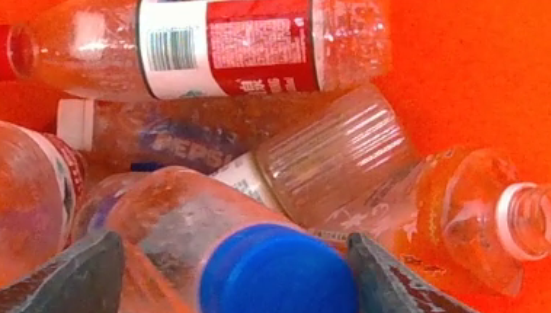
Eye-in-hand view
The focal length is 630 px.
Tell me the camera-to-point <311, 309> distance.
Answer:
124 mm
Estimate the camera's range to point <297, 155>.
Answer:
340 mm
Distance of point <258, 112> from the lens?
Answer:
385 mm
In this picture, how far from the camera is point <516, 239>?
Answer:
240 mm
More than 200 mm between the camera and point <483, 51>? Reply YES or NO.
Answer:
YES
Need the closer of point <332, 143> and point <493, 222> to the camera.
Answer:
Point <493, 222>
